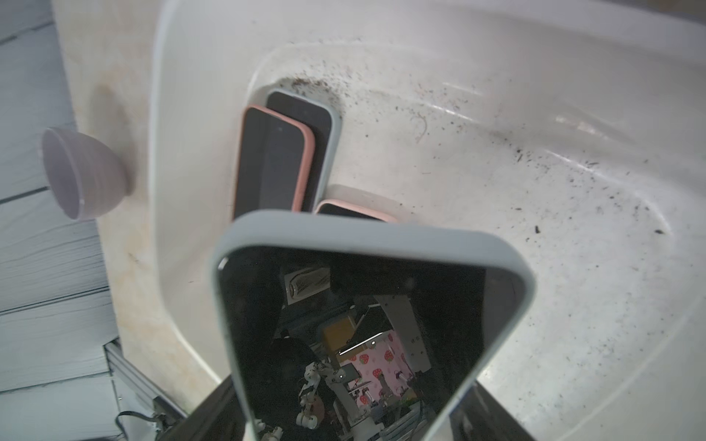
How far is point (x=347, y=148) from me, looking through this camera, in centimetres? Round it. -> The depth of point (x=347, y=148) is 20 centimetres.
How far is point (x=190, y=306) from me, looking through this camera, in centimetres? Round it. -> The depth of point (x=190, y=306) is 24 centimetres.
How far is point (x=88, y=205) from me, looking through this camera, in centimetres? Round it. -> The depth of point (x=88, y=205) is 32 centimetres.
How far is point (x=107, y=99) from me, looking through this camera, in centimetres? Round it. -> The depth of point (x=107, y=99) is 35 centimetres.
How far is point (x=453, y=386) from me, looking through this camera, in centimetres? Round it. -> The depth of point (x=453, y=386) is 7 centimetres.
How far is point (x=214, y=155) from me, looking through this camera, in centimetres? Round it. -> The depth of point (x=214, y=155) is 21 centimetres.
